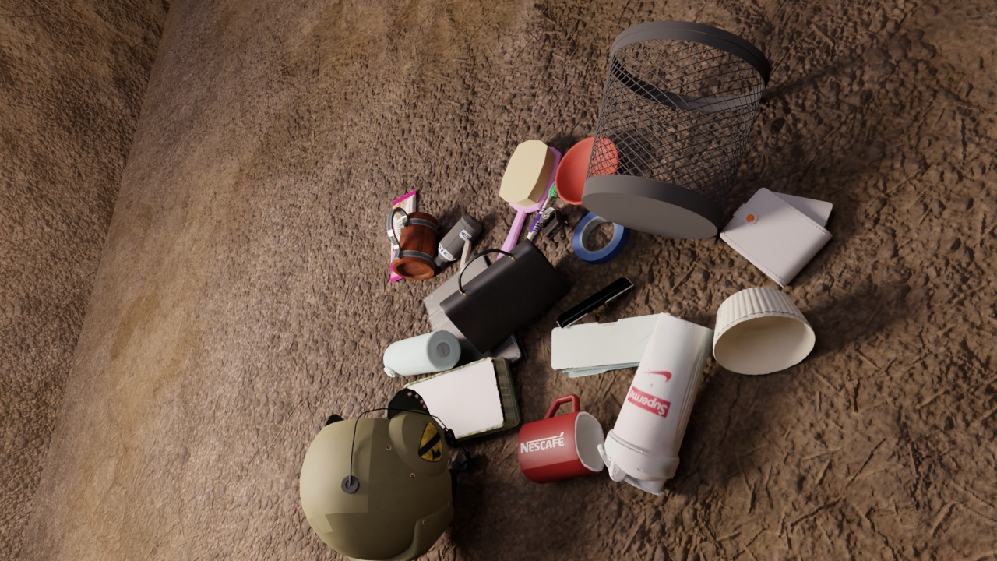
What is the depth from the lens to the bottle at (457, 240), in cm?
132.4
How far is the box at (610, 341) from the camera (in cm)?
102.2
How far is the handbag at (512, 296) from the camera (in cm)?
107.8
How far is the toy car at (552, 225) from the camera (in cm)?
117.1
